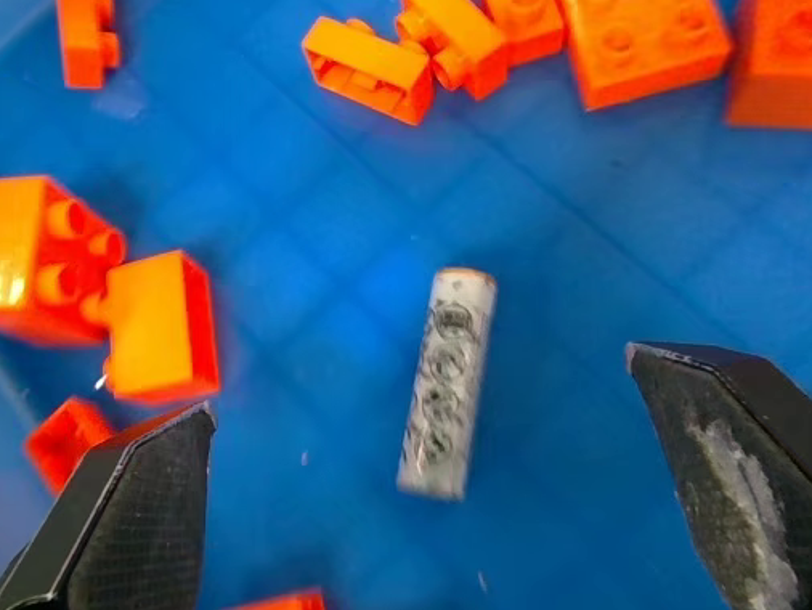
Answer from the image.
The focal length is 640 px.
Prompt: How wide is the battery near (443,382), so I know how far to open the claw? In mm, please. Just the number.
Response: 13

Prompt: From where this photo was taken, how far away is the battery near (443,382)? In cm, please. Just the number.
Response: 13.0

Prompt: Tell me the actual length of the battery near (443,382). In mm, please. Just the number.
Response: 48

